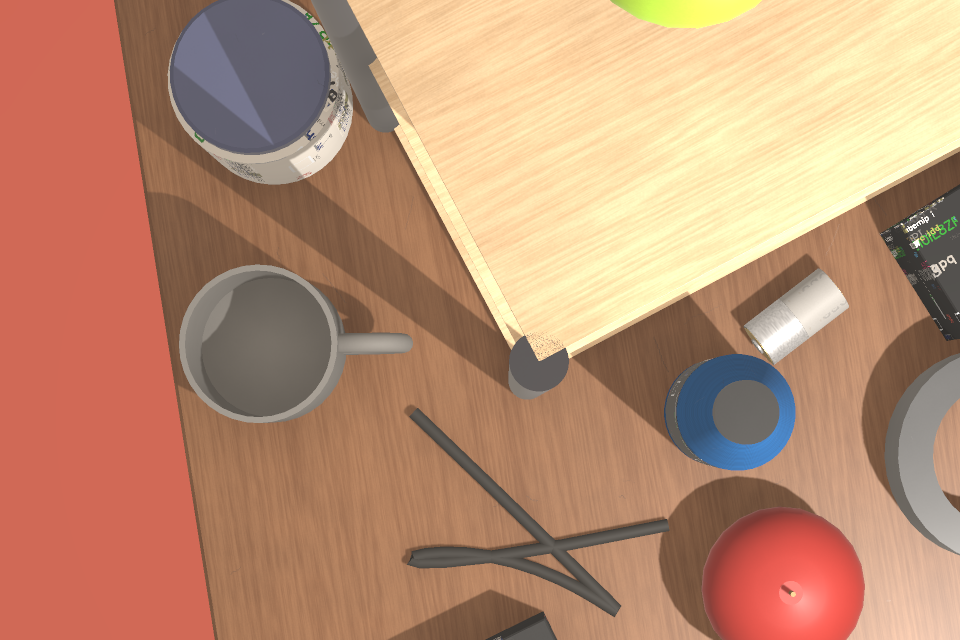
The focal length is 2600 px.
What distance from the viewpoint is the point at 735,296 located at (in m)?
1.377

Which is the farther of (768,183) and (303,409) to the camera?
(303,409)

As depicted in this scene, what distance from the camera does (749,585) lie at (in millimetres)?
1299

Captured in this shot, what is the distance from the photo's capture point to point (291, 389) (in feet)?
4.505

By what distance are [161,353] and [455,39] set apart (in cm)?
128.5

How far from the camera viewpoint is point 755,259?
137.0cm

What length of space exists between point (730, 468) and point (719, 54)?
0.416 m

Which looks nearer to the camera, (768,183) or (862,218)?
(768,183)

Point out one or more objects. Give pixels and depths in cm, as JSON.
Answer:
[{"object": "jar", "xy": [261, 89], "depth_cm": 124.0}]

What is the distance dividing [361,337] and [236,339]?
0.094 metres

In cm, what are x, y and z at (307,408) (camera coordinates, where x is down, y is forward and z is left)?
(4.5, 132.7, 8.8)

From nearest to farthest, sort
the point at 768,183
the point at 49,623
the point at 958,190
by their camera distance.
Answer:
the point at 768,183 < the point at 958,190 < the point at 49,623

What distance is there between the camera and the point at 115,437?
2123 millimetres

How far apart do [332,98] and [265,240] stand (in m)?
0.145

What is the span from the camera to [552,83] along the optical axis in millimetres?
871

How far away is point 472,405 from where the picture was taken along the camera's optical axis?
137.6 cm

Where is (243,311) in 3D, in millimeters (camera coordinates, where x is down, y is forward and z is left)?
(-4, 1375, 125)

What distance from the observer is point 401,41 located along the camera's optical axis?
0.872 meters
